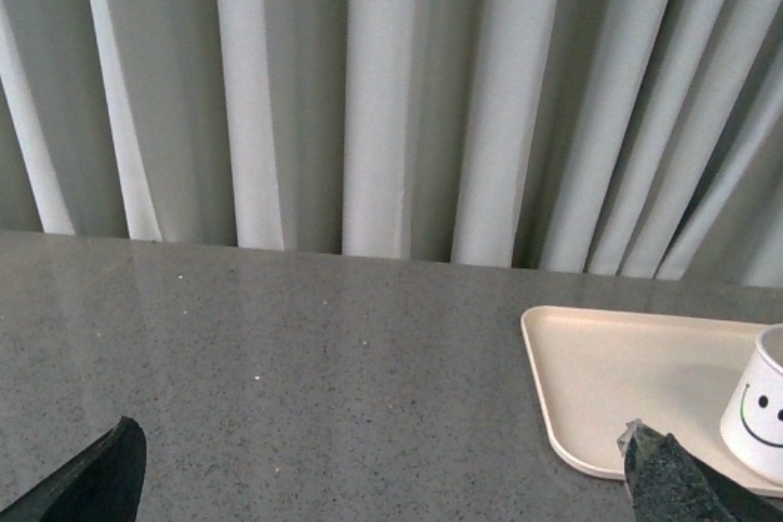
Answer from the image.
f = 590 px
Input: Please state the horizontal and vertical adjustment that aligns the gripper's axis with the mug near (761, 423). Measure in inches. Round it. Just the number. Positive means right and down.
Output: (11, 8)
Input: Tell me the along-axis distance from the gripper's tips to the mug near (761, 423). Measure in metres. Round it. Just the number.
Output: 0.23
